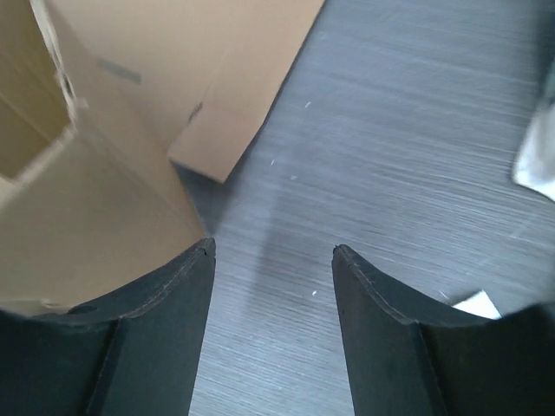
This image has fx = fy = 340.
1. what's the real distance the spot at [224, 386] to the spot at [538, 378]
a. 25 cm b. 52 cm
a
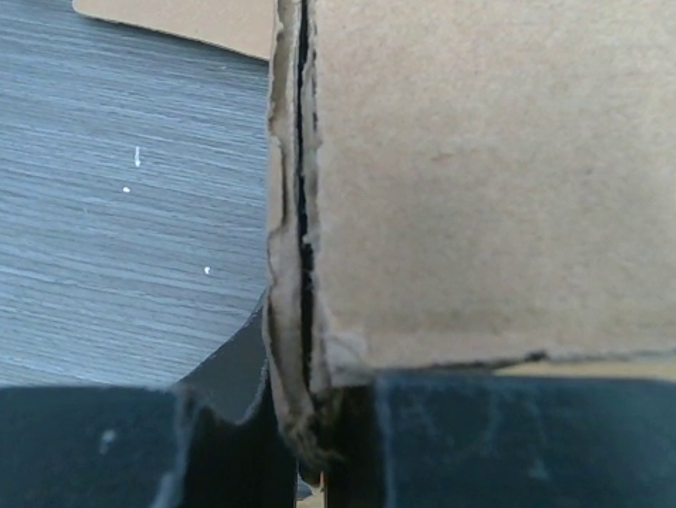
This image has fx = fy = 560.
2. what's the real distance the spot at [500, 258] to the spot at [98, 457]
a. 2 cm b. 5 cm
b
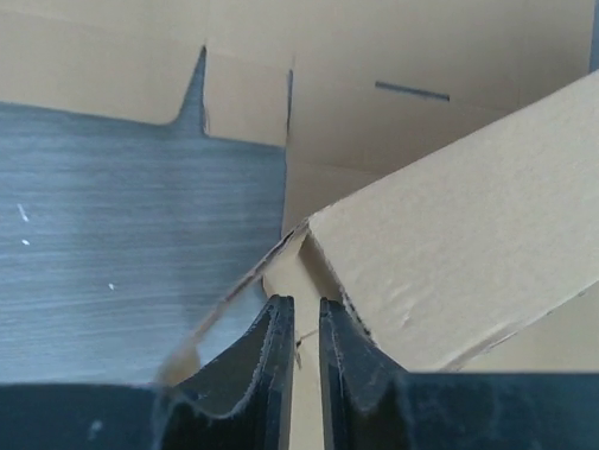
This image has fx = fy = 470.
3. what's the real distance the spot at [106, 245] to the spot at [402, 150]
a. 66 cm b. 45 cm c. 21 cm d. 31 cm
c
